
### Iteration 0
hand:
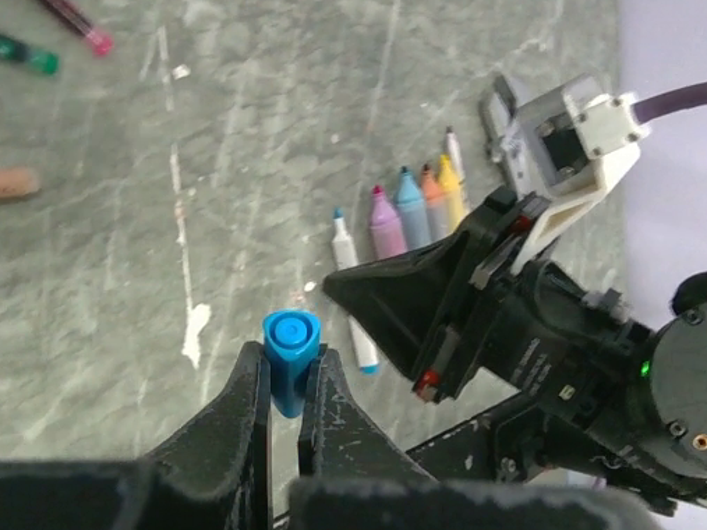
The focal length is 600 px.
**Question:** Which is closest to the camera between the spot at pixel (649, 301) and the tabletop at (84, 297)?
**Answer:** The tabletop at (84, 297).

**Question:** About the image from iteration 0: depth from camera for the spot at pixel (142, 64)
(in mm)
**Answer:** 290mm.


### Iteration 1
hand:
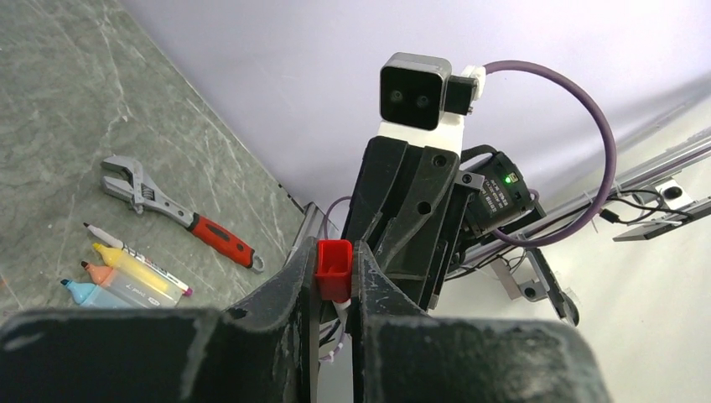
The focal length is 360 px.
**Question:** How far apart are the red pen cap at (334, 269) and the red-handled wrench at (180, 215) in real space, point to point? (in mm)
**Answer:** 430mm.

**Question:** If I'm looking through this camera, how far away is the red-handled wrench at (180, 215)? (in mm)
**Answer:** 475mm.

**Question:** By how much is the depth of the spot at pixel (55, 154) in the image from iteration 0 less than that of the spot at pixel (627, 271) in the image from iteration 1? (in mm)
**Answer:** 745mm.

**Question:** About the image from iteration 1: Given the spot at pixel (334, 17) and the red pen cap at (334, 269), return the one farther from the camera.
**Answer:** The spot at pixel (334, 17).

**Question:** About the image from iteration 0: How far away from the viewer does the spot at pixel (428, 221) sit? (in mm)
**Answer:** 434mm.

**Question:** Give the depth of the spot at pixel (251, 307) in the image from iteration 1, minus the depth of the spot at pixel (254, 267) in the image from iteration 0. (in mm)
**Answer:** -260mm.

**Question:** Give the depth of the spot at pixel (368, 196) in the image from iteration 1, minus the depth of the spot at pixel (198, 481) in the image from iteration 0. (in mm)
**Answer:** 137mm.

